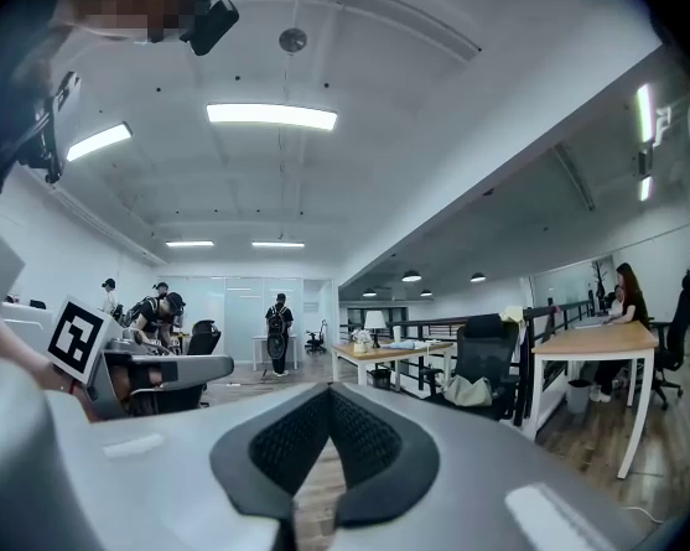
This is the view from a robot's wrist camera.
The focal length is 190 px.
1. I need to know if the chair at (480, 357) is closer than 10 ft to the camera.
Yep
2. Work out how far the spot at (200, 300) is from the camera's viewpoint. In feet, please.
13.9 ft
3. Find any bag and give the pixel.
(473, 394)
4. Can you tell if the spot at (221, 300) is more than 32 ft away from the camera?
Nope
